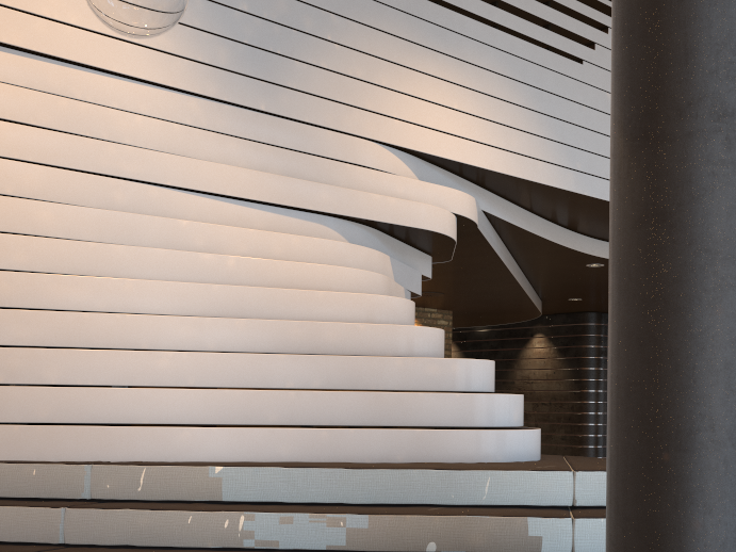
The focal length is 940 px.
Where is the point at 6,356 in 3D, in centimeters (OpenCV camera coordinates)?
(-168, 38, 447)

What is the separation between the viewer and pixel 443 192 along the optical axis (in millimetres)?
6557

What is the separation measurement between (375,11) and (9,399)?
11.1 feet

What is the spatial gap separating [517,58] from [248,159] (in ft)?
8.46

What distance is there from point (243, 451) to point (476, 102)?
11.3ft

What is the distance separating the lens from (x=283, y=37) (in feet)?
19.0

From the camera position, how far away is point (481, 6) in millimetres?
6955

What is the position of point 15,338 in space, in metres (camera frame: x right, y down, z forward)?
(-1.65, 0.30, 4.50)

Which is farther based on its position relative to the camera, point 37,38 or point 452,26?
point 452,26

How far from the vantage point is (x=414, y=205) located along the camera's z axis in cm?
623

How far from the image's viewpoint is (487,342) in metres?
16.6

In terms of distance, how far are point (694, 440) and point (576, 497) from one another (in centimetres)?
215

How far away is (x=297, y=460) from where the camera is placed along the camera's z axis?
442cm

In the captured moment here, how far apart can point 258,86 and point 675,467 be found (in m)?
4.11

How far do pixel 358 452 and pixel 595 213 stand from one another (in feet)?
15.0

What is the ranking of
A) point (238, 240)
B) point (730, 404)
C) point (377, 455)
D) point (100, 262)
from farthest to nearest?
point (238, 240)
point (100, 262)
point (377, 455)
point (730, 404)

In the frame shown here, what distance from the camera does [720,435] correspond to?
205cm

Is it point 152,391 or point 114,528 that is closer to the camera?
point 114,528

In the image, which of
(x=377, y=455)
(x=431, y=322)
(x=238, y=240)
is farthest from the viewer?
(x=431, y=322)

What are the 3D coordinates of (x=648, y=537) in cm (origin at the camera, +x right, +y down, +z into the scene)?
(64, 60, 207)

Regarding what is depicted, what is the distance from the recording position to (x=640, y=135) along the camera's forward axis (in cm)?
222

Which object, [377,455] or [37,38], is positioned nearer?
[377,455]

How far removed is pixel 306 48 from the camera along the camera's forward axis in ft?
19.3
